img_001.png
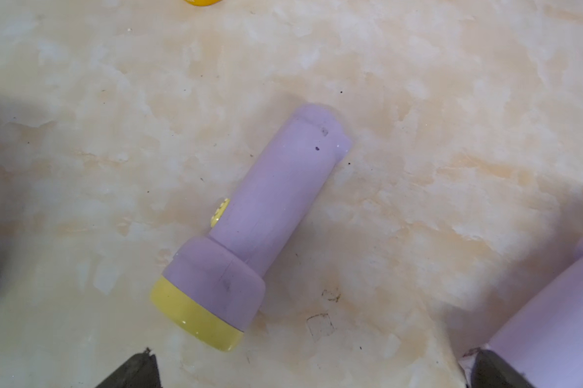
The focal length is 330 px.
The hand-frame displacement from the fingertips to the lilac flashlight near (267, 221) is 2 cm left, 0 cm up and 7 cm forward.
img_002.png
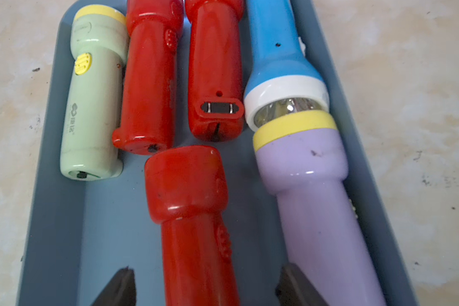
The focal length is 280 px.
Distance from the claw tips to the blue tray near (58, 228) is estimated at 13 cm.
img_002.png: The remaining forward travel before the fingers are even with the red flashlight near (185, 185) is 6 cm.
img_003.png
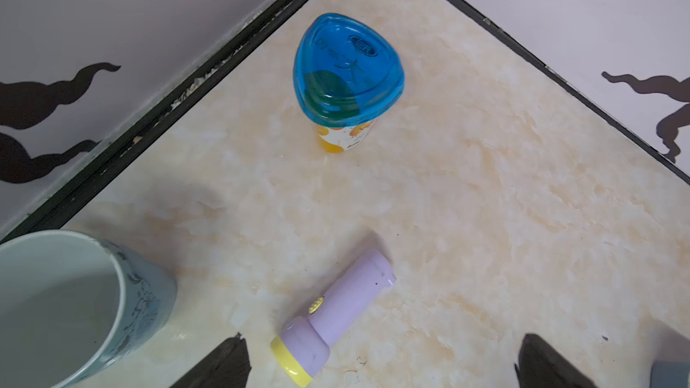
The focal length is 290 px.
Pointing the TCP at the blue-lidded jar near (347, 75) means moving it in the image up.
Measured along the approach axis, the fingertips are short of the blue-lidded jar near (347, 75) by 19 cm.
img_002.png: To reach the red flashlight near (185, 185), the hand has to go left.
